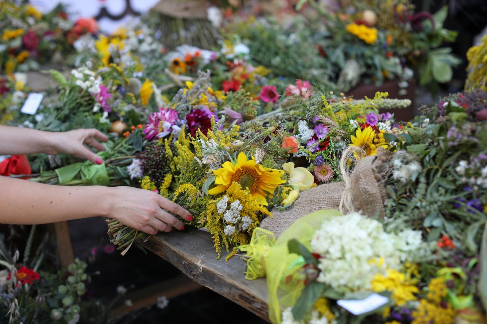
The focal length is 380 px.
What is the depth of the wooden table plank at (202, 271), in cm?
105.9
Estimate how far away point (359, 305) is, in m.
0.708
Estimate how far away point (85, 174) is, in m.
1.508
